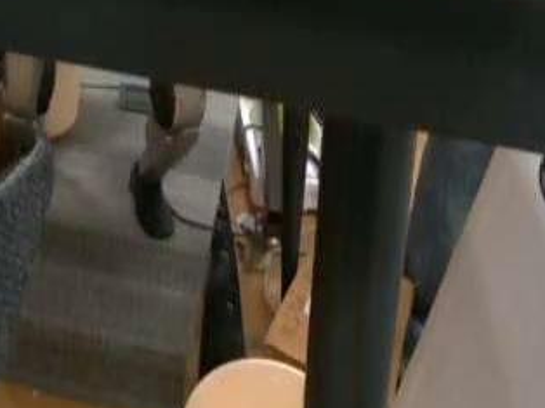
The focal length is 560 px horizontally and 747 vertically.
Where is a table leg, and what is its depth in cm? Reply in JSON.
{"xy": [367, 158], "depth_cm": 26.6}
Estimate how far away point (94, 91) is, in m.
1.715
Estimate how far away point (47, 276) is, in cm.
109.3
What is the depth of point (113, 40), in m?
0.184
